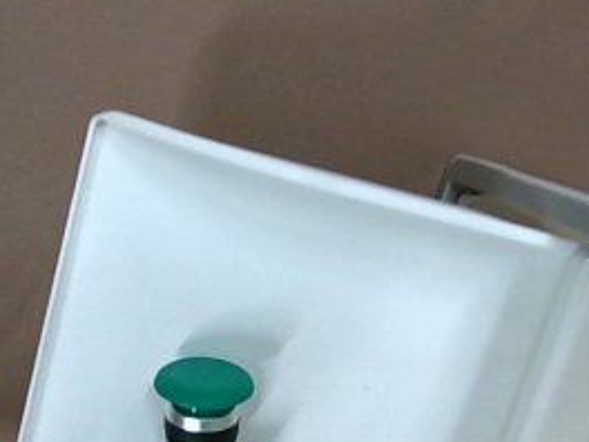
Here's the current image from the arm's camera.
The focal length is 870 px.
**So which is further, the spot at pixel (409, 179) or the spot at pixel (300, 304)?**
the spot at pixel (409, 179)

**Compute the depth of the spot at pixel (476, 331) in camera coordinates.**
34.8 centimetres

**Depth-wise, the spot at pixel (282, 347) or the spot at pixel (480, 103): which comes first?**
the spot at pixel (282, 347)

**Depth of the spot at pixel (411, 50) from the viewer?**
41.5 centimetres

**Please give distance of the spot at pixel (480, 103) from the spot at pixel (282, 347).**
16.3 centimetres

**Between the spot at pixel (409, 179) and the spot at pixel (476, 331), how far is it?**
10.4 centimetres

